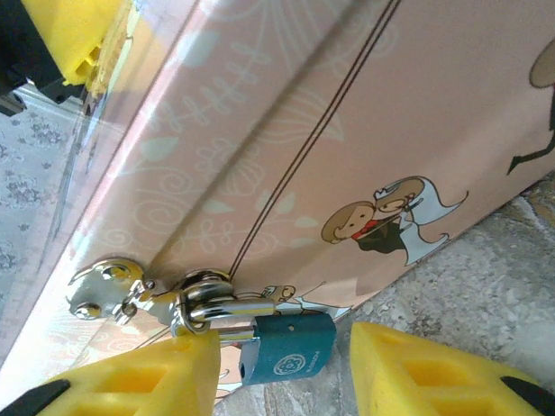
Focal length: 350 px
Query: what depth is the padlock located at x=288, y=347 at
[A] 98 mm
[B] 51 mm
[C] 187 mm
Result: [A] 98 mm
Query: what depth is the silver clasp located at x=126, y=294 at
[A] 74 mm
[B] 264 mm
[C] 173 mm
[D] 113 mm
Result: [A] 74 mm
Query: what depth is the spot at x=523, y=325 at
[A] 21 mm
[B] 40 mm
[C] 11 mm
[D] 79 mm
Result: [D] 79 mm
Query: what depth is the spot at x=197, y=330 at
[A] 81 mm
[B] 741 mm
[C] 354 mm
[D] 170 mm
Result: [A] 81 mm
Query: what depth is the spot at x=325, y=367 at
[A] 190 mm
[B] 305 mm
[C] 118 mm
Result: [C] 118 mm
